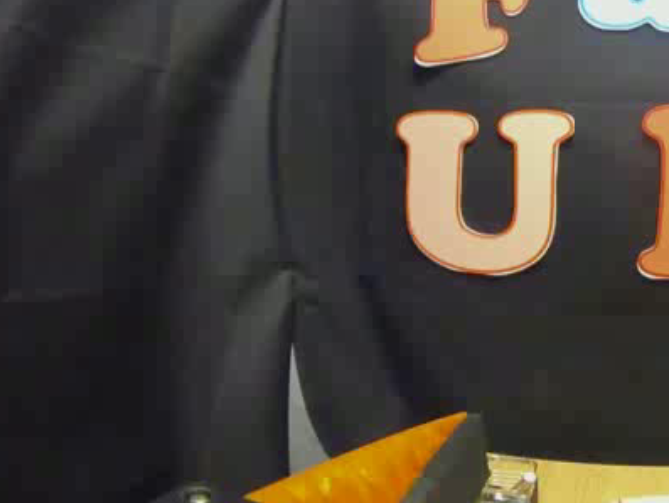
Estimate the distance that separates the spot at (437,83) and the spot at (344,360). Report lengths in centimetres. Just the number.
61.5
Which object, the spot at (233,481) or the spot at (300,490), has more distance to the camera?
spot at (233,481)
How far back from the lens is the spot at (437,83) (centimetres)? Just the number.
89.4
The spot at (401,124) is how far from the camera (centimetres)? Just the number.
94.3
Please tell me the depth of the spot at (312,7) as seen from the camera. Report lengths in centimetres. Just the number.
99.3
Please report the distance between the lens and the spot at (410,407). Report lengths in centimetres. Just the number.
103.9
